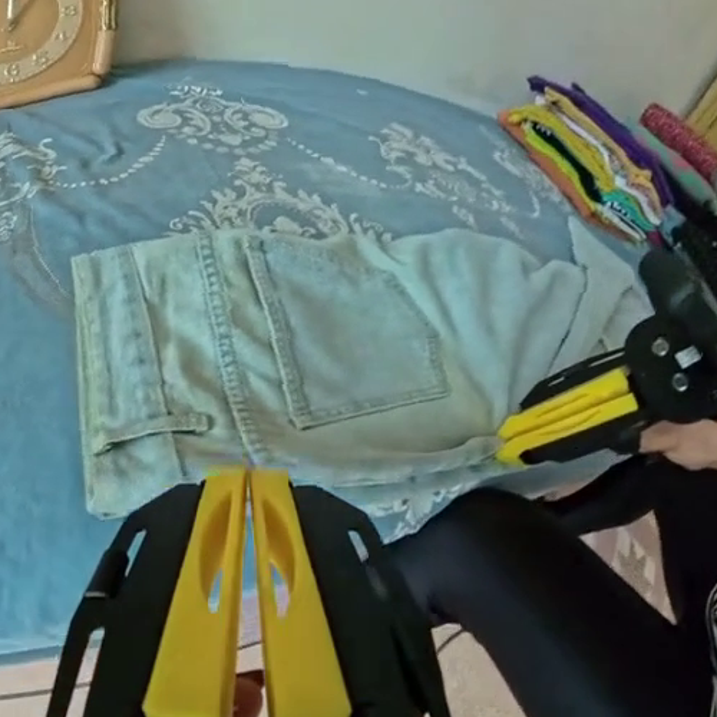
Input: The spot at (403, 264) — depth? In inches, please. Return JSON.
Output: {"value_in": 21.5}
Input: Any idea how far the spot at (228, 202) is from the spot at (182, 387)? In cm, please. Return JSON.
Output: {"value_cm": 33.4}
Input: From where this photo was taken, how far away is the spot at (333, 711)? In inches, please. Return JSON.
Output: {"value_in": 1.9}
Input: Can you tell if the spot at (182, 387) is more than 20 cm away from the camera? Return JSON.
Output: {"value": true}
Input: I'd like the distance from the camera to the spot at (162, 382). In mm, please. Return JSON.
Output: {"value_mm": 317}
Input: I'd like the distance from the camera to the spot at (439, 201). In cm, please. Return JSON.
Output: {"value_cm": 75.9}
